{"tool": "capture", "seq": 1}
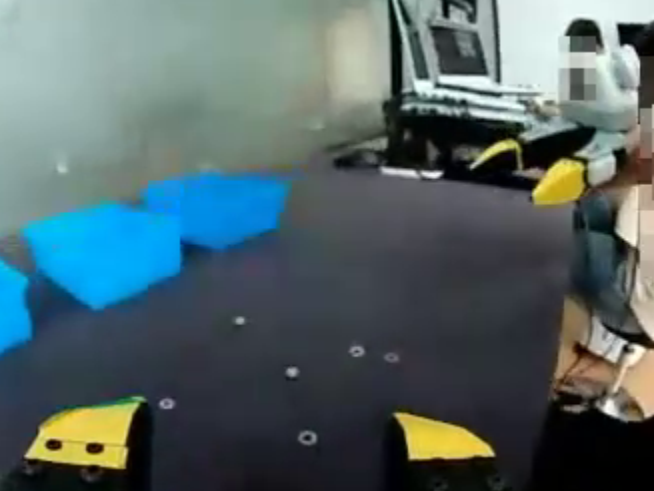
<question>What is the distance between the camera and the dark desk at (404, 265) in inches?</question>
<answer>approx. 17.0 inches</answer>
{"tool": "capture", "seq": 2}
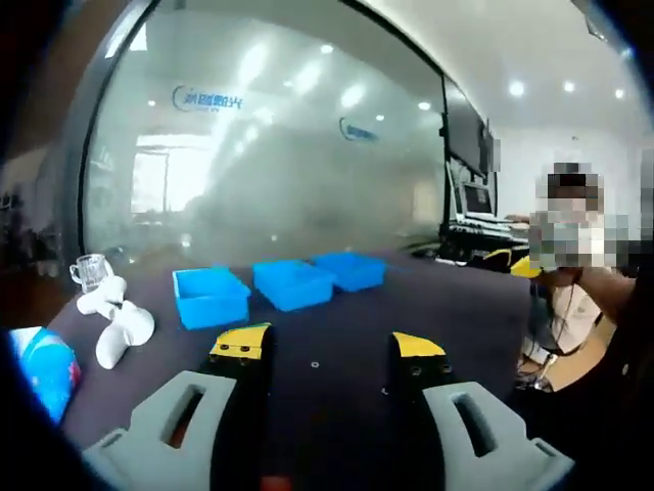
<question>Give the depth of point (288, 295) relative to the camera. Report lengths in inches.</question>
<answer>approx. 13.8 inches</answer>
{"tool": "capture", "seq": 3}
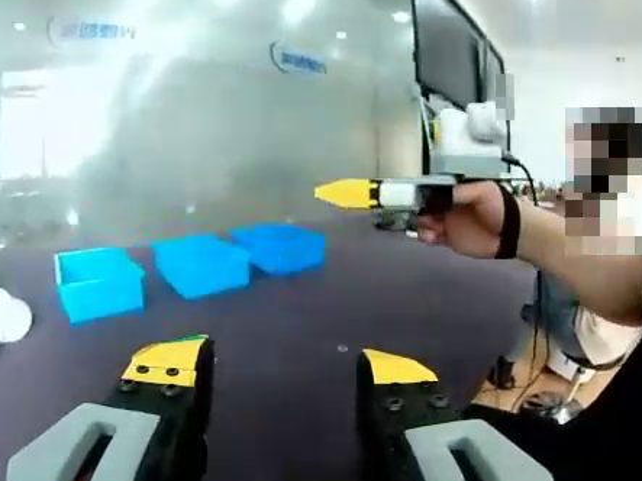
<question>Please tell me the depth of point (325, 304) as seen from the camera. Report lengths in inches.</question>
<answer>approx. 16.1 inches</answer>
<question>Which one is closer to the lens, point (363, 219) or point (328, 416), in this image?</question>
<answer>point (328, 416)</answer>
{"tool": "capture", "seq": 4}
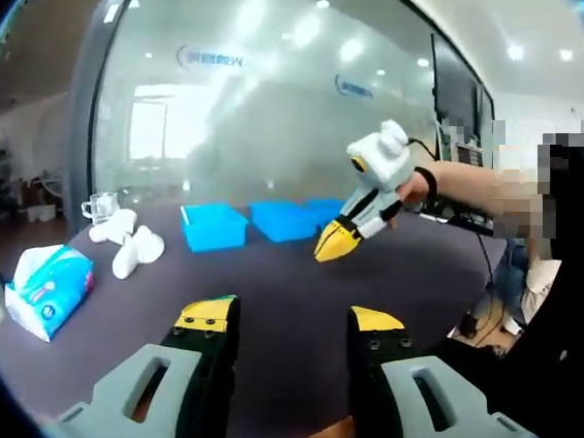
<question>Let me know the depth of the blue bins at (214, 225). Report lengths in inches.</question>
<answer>approx. 15.0 inches</answer>
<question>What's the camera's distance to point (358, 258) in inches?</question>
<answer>approx. 15.5 inches</answer>
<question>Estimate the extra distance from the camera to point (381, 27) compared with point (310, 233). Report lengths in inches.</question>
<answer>approx. 12.6 inches</answer>
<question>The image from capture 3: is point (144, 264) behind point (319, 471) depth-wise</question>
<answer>yes</answer>
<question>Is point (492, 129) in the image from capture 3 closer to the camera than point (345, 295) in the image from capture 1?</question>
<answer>yes</answer>
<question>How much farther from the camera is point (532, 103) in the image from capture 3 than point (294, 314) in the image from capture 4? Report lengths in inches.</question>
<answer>94.6 inches</answer>
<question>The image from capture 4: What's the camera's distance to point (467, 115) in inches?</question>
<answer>approx. 29.6 inches</answer>
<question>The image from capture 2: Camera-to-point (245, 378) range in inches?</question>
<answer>approx. 2.4 inches</answer>
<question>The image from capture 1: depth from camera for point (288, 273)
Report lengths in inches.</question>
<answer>approx. 16.6 inches</answer>
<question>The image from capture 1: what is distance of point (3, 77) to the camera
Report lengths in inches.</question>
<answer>approx. 18.5 inches</answer>
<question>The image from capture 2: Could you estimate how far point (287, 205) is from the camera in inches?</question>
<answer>approx. 28.7 inches</answer>
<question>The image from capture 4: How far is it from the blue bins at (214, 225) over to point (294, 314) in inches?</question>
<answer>approx. 8.8 inches</answer>
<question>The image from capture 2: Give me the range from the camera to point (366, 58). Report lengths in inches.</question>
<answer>approx. 33.6 inches</answer>
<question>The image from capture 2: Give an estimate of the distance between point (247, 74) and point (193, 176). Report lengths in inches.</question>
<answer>approx. 15.5 inches</answer>
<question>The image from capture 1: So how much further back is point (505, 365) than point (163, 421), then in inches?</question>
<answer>approx. 1.9 inches</answer>
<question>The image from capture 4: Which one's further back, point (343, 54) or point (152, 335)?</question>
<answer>point (343, 54)</answer>
